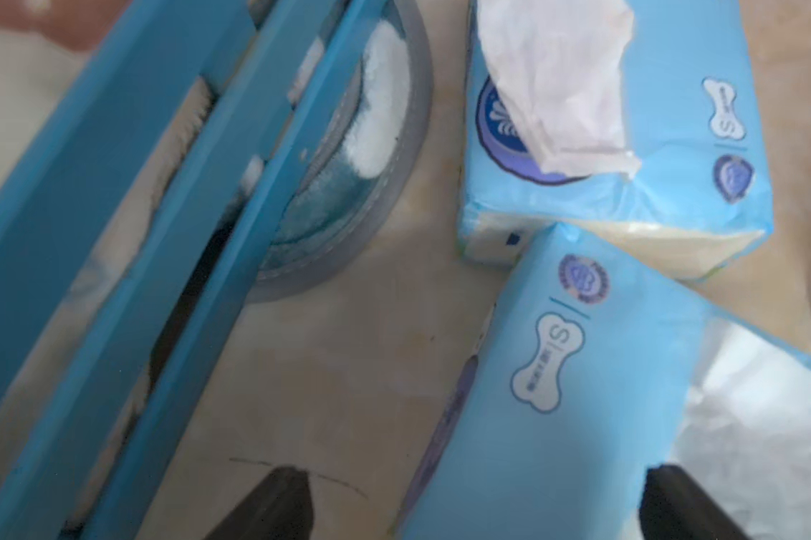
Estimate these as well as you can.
**Question:** What's the planar correction from the current tool axis to the tissue box at pixel (690, 214) in cm? Number only. Use signs: + is right and up.
**Answer:** +6.5, +2.5

**Question:** Quick one: lateral offset from the jaws to the light-blue tissue paper pack at pixel (557, 429) in cm? Number only. Positive means right.
**Answer:** +2.1

**Question:** Would the light-blue tissue paper pack at pixel (557, 429) remain out ahead of the end effector after it moves 1 centimetre forward?
**Answer:** Yes

**Question:** Give the along-axis distance from the fingertip plane to the tissue box at pixel (690, 214). Use cm. Number only.
**Answer:** 6.8

